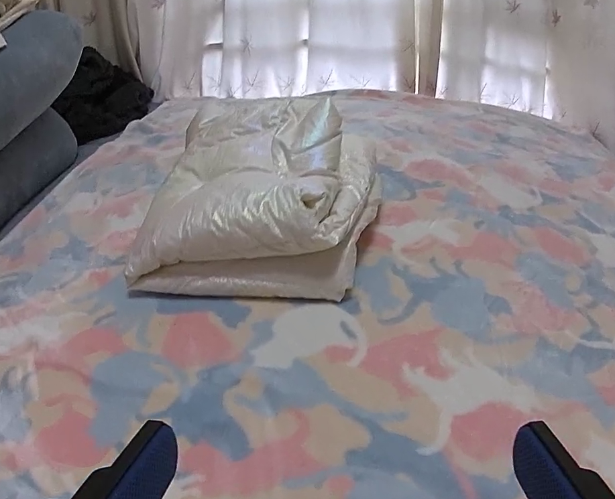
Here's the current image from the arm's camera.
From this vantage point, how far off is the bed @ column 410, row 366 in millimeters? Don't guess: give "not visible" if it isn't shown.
373 mm.

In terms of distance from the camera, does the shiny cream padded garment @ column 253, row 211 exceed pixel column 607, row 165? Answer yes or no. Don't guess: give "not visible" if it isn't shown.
No.

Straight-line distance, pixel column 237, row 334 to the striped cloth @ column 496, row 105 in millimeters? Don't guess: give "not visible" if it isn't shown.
not visible

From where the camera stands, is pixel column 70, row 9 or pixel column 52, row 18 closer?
Pixel column 52, row 18.

